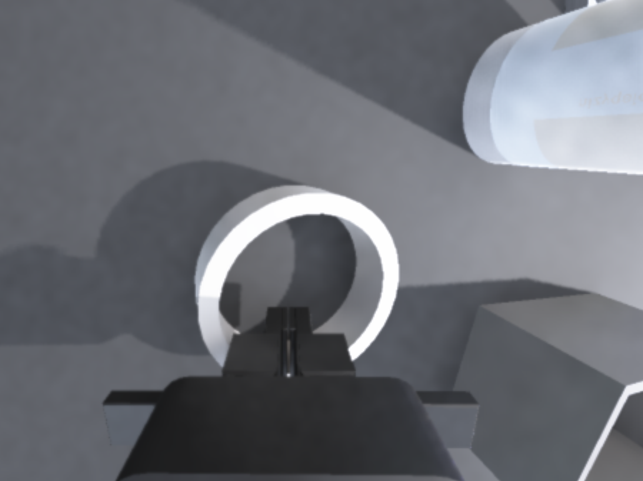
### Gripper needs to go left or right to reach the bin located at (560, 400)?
right

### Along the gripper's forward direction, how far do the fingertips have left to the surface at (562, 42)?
0.8 centimeters

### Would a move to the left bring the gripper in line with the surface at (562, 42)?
no

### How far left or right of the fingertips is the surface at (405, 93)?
5.4 centimeters right

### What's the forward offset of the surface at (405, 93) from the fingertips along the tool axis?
3.0 centimeters

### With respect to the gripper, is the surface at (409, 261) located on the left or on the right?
right

